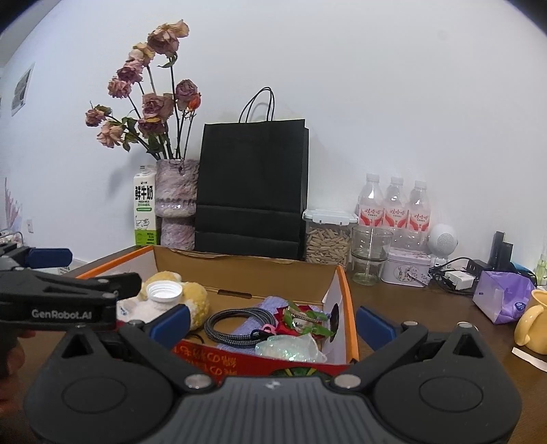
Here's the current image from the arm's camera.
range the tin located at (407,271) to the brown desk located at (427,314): 5.3 inches.
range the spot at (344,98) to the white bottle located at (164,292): 23.6 inches.
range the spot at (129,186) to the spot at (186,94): 18.0 inches.
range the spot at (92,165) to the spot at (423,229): 45.3 inches.
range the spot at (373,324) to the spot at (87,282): 6.4 inches.
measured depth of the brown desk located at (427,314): 14.5 inches.
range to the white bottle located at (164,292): 10.1 inches.
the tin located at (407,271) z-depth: 19.1 inches.
